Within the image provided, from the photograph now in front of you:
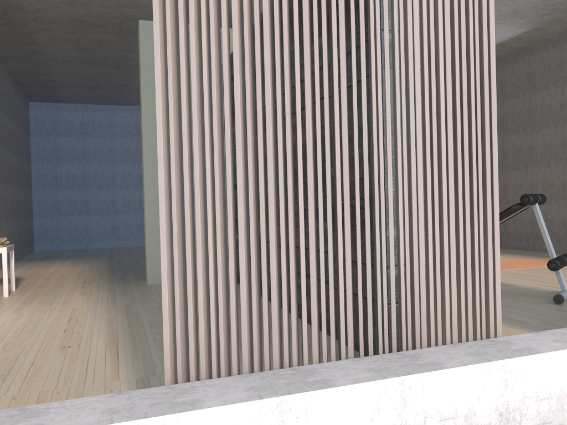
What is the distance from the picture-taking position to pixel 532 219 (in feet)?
21.8

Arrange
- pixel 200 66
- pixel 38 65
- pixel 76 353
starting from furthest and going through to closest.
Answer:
pixel 38 65 > pixel 76 353 > pixel 200 66

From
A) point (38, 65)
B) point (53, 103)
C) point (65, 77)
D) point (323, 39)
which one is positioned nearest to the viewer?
point (323, 39)

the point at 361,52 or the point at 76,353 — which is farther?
the point at 76,353

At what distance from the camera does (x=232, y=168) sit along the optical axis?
4.49 ft

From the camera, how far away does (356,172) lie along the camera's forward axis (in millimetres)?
1458

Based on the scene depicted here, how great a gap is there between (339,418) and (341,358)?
248 millimetres

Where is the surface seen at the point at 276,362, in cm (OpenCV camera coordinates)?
(-2, 42, 138)

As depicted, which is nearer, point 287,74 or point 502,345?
point 287,74

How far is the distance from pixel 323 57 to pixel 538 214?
2.76m

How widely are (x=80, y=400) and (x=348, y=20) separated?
1968 mm

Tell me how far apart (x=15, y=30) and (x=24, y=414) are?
5598 mm

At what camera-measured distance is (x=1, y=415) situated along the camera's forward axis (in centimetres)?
110

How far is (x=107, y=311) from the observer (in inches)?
137

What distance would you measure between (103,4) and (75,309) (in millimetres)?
3072

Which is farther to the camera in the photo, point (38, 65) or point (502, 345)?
point (38, 65)

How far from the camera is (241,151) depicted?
1.34 meters

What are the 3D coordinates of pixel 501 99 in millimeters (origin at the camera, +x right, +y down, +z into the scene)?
(3154, -1631, 7108)

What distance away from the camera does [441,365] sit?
1.35m

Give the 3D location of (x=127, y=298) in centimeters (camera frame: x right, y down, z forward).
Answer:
(-126, 70, 397)

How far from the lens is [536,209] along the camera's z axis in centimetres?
354

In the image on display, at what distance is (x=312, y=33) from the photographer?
9.03ft

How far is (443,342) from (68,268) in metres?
5.62
